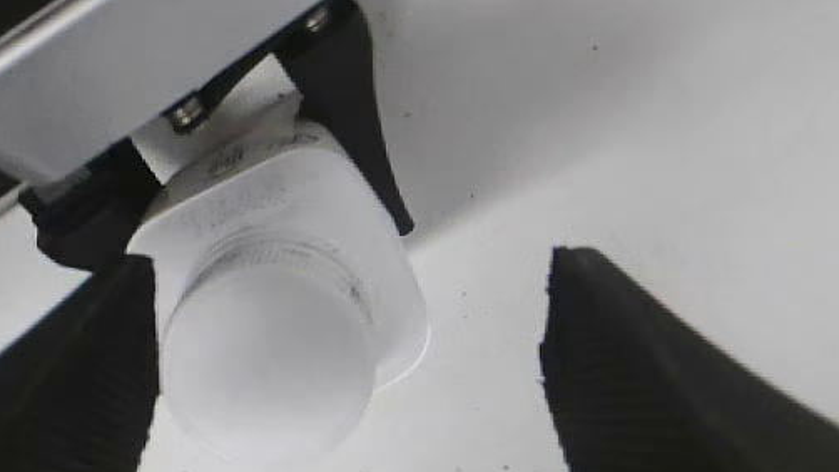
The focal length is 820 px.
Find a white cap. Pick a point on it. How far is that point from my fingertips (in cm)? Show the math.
Where the fingertips would meet: pixel (355, 313), depth: about 12.1 cm
White cap: pixel (268, 362), depth: about 14.5 cm
Forward = object depth - fingertip depth = 14.5 - 12.1 = 2.4 cm
Right of the fingertips: about -1.6 cm
Down from the fingertips: about 1.4 cm
Distance = sqrt(forward^2 + right^2 + down^2) = sqrt(2.4^2 + (-1.6)^2 + 1.4^2) = 3.2 cm
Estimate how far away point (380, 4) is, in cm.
26.3
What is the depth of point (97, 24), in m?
0.109
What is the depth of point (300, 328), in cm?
14.5
